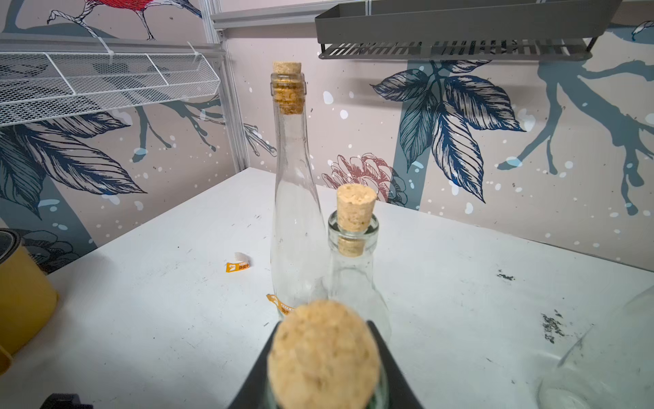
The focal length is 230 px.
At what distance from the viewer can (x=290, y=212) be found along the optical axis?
22.6 centimetres

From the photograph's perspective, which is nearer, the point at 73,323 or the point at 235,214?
the point at 73,323

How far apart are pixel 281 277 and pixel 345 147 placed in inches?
18.96

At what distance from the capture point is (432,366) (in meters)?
0.308

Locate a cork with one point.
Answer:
[324,354]

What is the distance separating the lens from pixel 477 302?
38.4 cm

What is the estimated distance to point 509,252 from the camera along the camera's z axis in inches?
18.91

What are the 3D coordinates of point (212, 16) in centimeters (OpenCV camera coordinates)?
(-31.5, -48.1, 63.8)

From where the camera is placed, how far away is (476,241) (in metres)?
0.508

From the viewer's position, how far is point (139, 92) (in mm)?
507

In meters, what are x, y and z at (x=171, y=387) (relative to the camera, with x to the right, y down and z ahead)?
(-0.193, 0.218, 0.289)

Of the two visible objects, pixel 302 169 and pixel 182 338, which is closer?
pixel 302 169

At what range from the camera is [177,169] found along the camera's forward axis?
679mm

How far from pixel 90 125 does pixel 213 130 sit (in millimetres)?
301

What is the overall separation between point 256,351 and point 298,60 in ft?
2.065

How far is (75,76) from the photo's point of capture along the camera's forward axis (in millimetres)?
432

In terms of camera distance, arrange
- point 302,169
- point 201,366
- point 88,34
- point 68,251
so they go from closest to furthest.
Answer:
point 302,169 → point 201,366 → point 88,34 → point 68,251

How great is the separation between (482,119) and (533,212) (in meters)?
0.231
